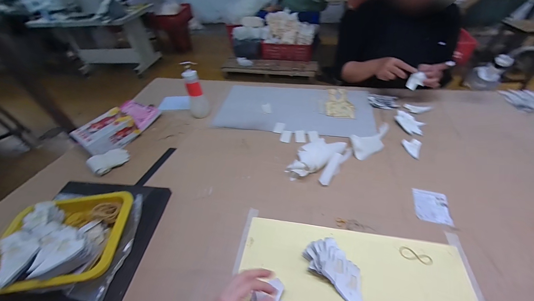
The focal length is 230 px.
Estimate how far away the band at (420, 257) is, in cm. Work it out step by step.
Edge pixels: (398, 249), (432, 263)
True size ≈ 7.7 cm
Size in the image = √((432 − 398)² + (263 − 249)²) = 37 px
Depth = focal length × true size ÷ size in the image = 230 × 7.7 ÷ 37 = 47.9 cm
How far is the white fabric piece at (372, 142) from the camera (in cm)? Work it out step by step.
Edge pixels: (350, 141), (389, 127)
True size ≈ 12.8 cm
Size in the image = √((389 − 350)² + (141 − 127)²) = 41 px
Depth = focal length × true size ÷ size in the image = 230 × 12.8 ÷ 41 = 71.8 cm
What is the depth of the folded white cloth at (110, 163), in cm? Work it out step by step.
Edge pixels: (90, 169), (127, 150)
True size ≈ 12.7 cm
Size in the image = √((127 − 90)² + (169 − 150)²) = 42 px
Depth = focal length × true size ÷ size in the image = 230 × 12.7 ÷ 42 = 69.5 cm
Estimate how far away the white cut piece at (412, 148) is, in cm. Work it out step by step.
Edge pixels: (414, 138), (414, 158)
True size ≈ 6.1 cm
Size in the image = 158 − 138 = 20 px
Depth = focal length × true size ÷ size in the image = 230 × 6.1 ÷ 20 = 70.2 cm
